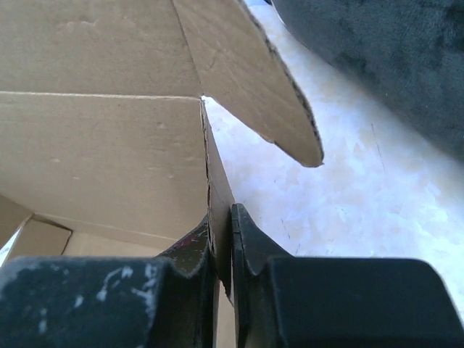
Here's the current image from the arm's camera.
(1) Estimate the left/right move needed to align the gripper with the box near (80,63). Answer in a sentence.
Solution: The left-right offset of the box near (80,63) with respect to the end effector is 52mm to the left.
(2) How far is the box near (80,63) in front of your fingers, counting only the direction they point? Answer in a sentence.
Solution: In the pointing direction, the distance still to close between the jaws and the box near (80,63) is 18mm.
